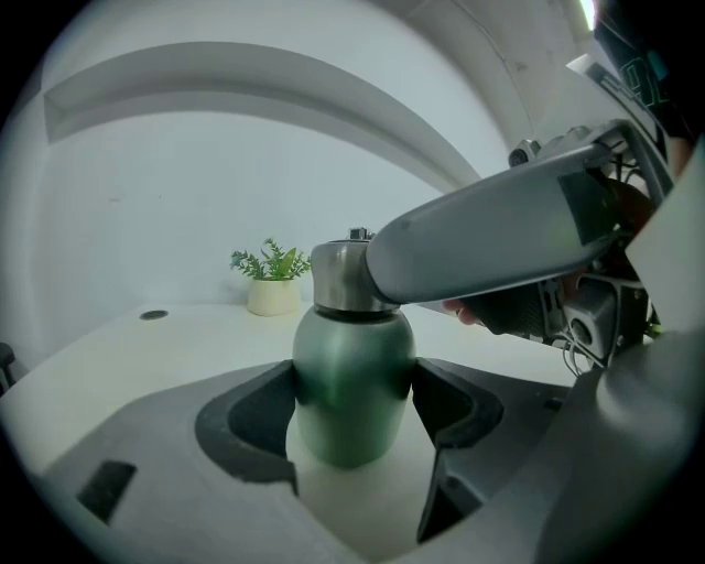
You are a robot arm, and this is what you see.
From the camera's viewpoint, the closer of the green travel cup at column 354, row 354 and the spot at column 207, row 258 is the green travel cup at column 354, row 354.
From the camera's viewpoint, the closer of the spot at column 321, row 360 and the spot at column 322, row 208 is the spot at column 321, row 360.
From the camera's viewpoint, the closer of the spot at column 297, row 405 and the spot at column 229, row 369 is the spot at column 297, row 405.
From the camera's viewpoint, the closer of the spot at column 302, row 227 and the spot at column 345, row 379 is the spot at column 345, row 379.
As the crow flies, the spot at column 345, row 379 to the green travel cup at column 354, row 354 is 0.5 in.
